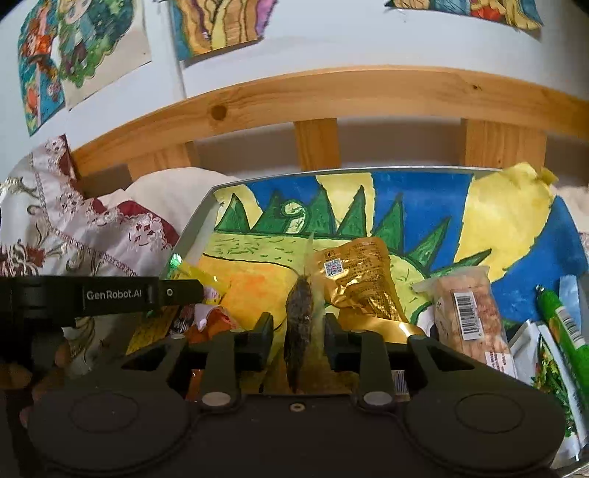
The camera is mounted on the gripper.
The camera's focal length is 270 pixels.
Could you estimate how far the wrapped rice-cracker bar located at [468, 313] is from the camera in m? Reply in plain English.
Depth: 0.136 metres.
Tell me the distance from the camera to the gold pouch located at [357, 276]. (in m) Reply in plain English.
Depth: 0.197 metres.
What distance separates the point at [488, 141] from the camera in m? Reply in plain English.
The camera is 0.225 metres from the point at [488, 141].
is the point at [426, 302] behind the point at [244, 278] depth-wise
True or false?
false
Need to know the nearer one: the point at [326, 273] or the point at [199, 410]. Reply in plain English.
The point at [199, 410] is closest.
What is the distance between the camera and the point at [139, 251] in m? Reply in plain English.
0.268 metres.
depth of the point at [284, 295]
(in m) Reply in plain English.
About 0.217 metres.
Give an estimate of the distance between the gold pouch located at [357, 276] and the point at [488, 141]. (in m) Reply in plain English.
My estimate is 0.214 metres.
